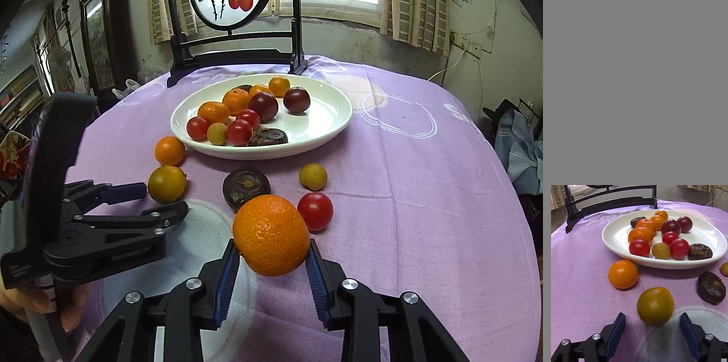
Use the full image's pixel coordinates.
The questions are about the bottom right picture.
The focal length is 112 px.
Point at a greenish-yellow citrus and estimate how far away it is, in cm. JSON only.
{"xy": [655, 306], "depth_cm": 10.0}
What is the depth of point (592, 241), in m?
0.22
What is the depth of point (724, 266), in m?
0.16
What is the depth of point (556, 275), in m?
0.16
